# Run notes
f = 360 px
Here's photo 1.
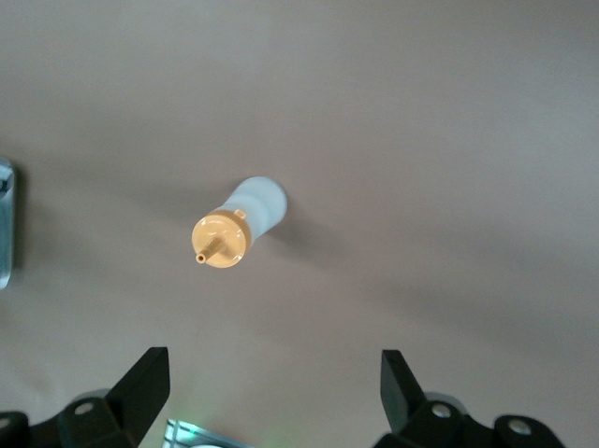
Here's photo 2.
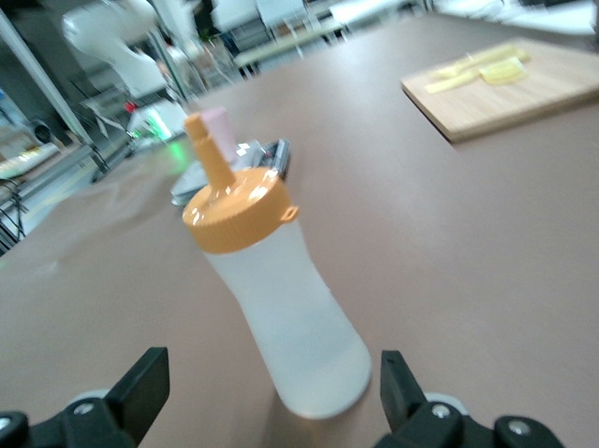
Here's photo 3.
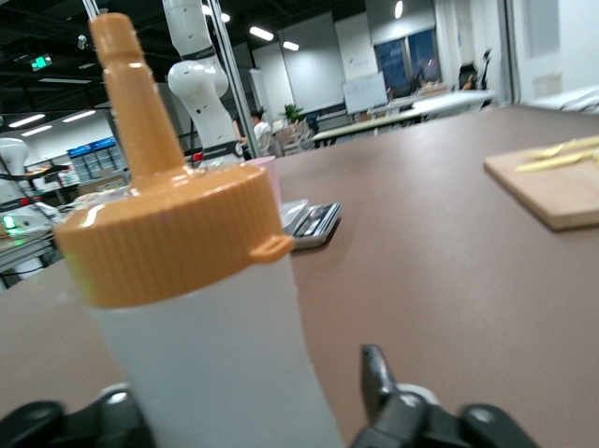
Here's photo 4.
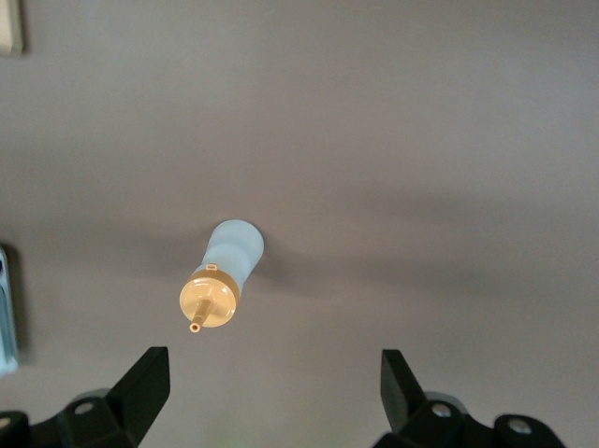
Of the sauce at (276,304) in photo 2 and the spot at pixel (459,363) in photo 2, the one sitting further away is the spot at pixel (459,363) in photo 2.
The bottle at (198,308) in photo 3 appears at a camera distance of 7.6 centimeters.
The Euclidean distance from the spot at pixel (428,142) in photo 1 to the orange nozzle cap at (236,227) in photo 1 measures 24.7 centimeters.
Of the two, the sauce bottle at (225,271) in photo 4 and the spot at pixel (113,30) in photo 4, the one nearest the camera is the sauce bottle at (225,271) in photo 4.
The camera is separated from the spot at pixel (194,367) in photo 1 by 57.8 centimeters.
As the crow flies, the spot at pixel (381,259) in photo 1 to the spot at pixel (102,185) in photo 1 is 39.9 centimeters.
